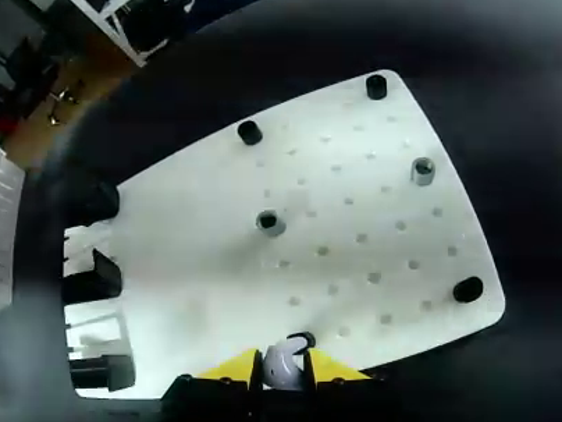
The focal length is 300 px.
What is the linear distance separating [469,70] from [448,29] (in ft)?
0.167

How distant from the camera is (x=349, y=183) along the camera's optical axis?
148 mm

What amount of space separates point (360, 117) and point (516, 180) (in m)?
0.097

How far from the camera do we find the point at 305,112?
0.174 meters

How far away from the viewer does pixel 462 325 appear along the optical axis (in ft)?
0.353

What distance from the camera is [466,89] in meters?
0.152

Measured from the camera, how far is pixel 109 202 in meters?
0.186

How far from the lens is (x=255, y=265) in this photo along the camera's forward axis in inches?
5.89

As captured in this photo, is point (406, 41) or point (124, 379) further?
point (406, 41)

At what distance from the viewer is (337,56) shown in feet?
0.632

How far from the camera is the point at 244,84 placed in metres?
0.211

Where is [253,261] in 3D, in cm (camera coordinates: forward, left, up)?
(15.1, 1.4, -2.6)

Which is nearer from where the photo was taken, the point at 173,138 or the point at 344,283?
the point at 344,283

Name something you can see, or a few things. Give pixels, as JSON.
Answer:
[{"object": "small loose earbud", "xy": [283, 362]}]

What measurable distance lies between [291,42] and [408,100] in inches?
4.52

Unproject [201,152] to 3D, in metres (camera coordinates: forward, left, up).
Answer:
(0.190, 0.053, 0.040)

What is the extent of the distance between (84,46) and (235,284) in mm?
4024

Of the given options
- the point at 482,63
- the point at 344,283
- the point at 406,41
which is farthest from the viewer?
the point at 406,41
